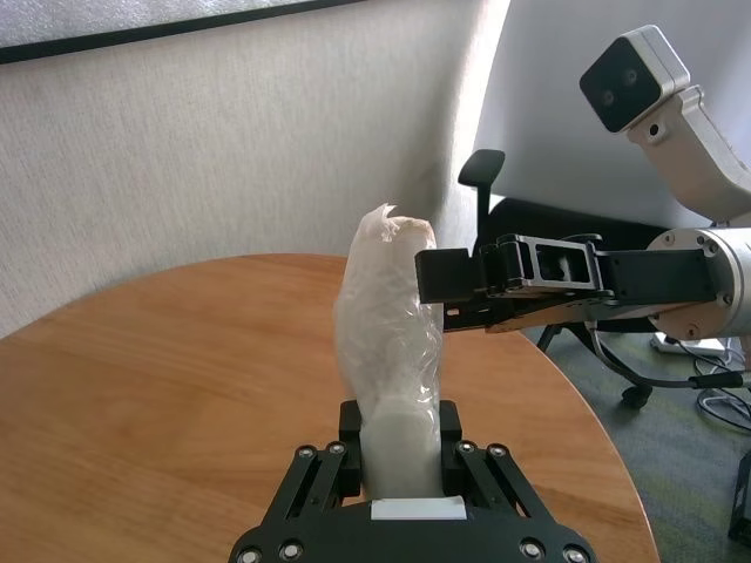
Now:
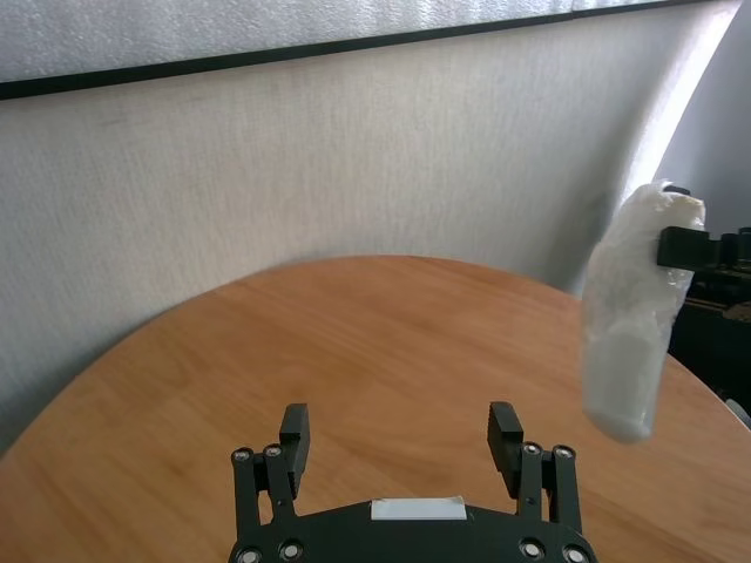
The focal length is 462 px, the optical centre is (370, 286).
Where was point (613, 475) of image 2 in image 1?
hidden
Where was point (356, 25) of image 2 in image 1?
[124, 13]
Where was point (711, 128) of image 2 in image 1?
[512, 94]
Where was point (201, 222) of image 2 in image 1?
out of view
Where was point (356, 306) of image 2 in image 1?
[186, 321]
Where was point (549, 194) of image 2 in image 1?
[382, 170]
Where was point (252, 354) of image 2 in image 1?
[68, 400]
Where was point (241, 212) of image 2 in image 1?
[27, 240]
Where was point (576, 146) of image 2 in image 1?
[399, 121]
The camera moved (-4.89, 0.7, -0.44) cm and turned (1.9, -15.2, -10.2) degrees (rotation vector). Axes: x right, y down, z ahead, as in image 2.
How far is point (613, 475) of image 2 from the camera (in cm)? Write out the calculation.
In image 1: hidden, so can't triangulate
Depth ≈ 33.7 cm
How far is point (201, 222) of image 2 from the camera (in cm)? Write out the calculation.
In image 1: out of view, so can't triangulate
Depth ≈ 50.0 cm
